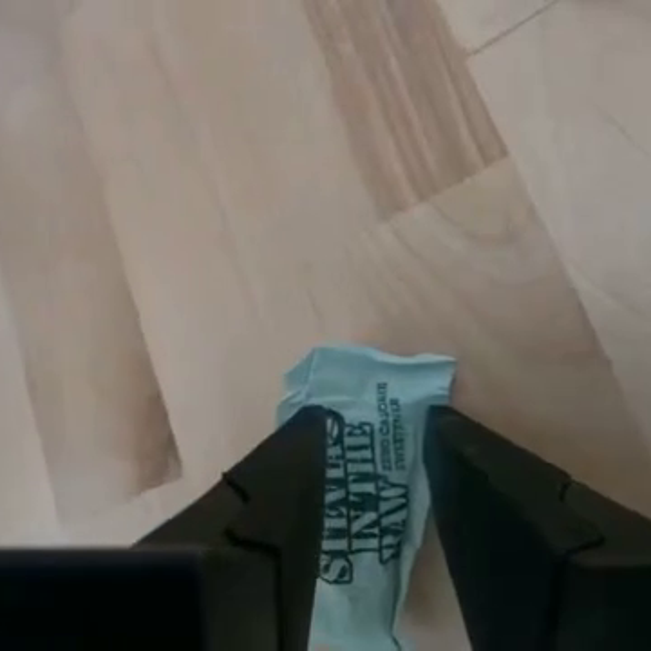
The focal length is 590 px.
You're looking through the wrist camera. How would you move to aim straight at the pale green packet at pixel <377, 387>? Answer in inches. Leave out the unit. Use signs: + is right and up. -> [0.0, 0.3]
